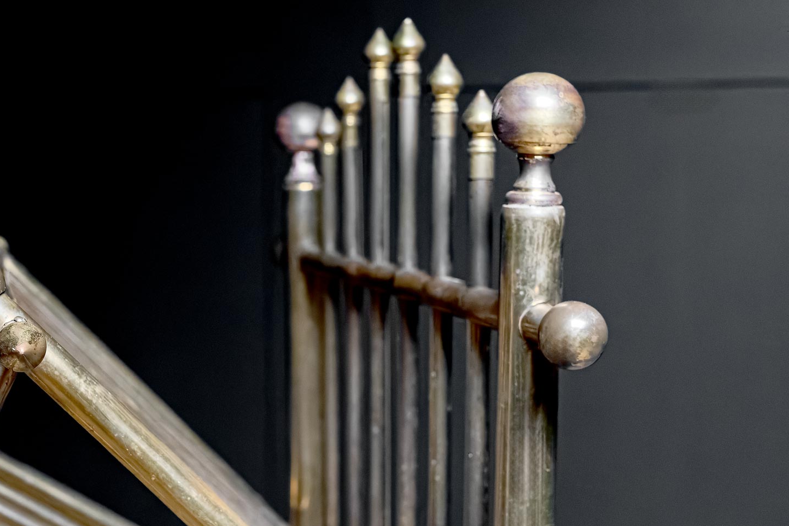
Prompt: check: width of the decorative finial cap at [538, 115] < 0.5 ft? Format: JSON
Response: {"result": true}

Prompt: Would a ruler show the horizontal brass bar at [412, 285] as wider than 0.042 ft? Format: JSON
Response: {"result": true}

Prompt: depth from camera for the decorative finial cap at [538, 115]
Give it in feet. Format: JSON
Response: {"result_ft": 3.6}

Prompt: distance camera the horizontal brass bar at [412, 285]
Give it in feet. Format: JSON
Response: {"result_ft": 4.4}

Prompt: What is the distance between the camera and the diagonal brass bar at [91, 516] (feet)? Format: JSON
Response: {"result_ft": 5.1}

